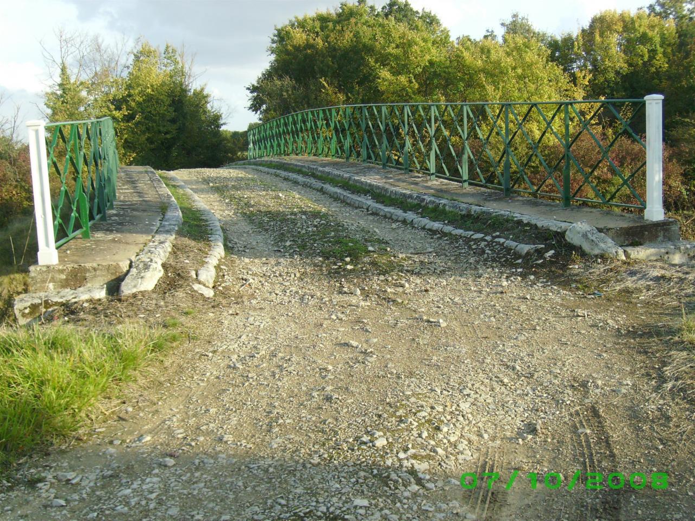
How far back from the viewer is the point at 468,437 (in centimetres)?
302

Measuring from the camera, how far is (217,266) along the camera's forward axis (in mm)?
6136

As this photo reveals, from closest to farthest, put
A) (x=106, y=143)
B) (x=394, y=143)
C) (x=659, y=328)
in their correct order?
(x=659, y=328) < (x=106, y=143) < (x=394, y=143)

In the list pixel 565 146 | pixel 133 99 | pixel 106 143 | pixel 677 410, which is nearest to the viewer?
pixel 677 410

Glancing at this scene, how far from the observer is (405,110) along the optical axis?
10946 millimetres

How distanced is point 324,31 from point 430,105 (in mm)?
21840

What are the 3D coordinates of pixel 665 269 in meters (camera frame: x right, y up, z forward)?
(2.60, -0.08, 5.16)

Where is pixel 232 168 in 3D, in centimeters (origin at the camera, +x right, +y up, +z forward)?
(-330, 266, 1820)

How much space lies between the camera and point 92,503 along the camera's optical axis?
2562 mm

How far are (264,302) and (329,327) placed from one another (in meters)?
0.84

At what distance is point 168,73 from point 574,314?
1262 inches

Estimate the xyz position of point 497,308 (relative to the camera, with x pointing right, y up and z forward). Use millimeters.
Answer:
(1132, -365, 4774)

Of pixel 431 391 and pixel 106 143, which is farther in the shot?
pixel 106 143

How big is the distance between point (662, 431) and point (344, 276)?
3.27 metres

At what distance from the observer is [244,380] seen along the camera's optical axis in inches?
146

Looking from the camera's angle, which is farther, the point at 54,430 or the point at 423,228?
the point at 423,228

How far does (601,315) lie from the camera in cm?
449

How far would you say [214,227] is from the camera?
7687 mm

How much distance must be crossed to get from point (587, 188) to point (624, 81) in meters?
18.1

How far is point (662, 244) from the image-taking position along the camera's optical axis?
5716 millimetres

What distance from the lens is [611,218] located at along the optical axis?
6192 mm

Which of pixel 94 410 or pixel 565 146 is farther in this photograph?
pixel 565 146

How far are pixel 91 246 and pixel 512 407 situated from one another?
428 centimetres
